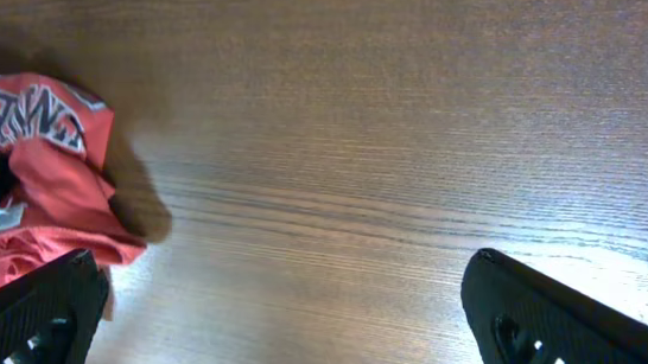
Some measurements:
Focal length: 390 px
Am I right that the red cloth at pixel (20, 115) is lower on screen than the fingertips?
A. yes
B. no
B. no
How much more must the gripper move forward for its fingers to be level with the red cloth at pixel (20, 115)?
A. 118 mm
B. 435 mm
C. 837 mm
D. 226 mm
D. 226 mm
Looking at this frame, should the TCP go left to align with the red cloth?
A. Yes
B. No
A. Yes
